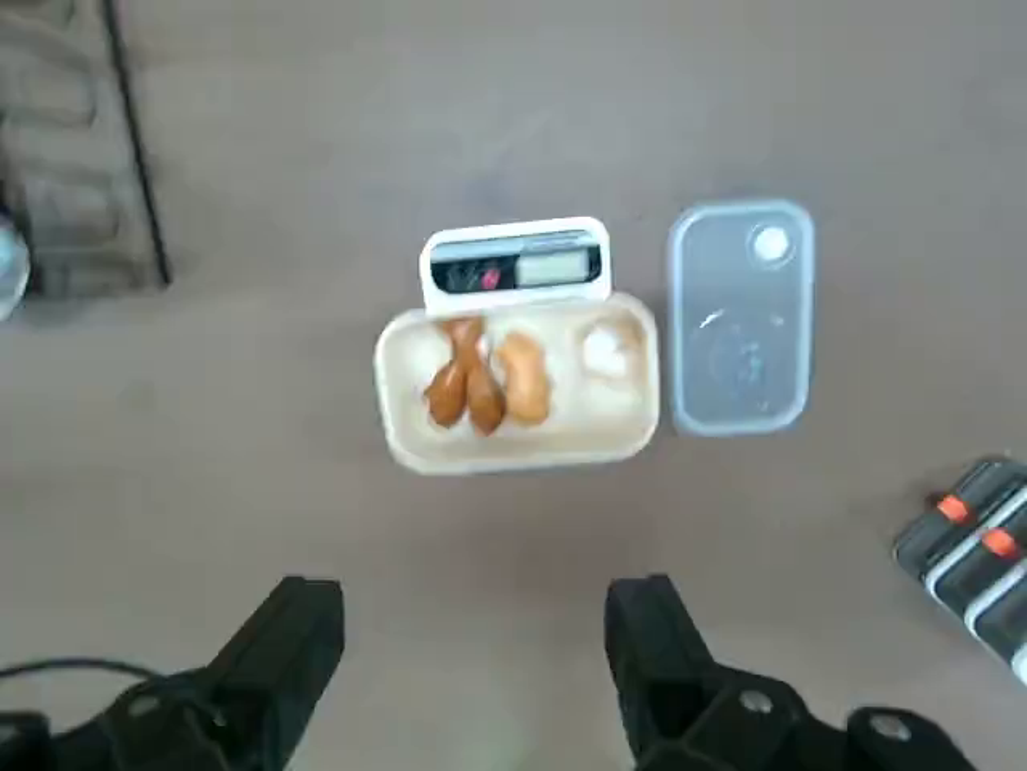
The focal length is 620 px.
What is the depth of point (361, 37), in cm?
46.8
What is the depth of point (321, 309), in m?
0.526
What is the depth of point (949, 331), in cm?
51.2
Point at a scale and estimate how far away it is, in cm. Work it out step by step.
Pixel: (515, 269)
Edges: (419, 275), (609, 253)
Apparent span = sqrt((609 - 419)^2 + (275 - 253)^2) = 191 px
Real span ≈ 15.2 cm
Distance = focal length * real span / apparent span = 620 * 15.2 / 191 = 49.3 cm
